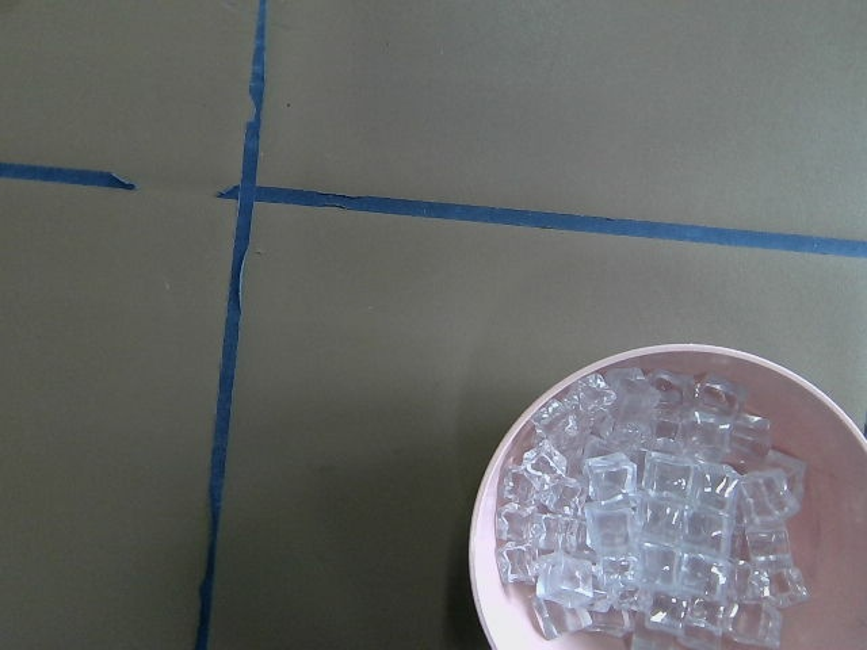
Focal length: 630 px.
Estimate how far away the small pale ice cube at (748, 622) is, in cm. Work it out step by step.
Real size: about 2.6 cm
Edge pixels: (731, 619), (780, 628)
Size in the image = sqrt((780 - 731)^2 + (628 - 619)^2) = 50 px
Depth = focal length * real size / size in the image = 630 * 2.6 / 50 = 32.8 cm
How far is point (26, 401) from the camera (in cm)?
41.4
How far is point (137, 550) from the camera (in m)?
0.411
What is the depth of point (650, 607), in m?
0.339
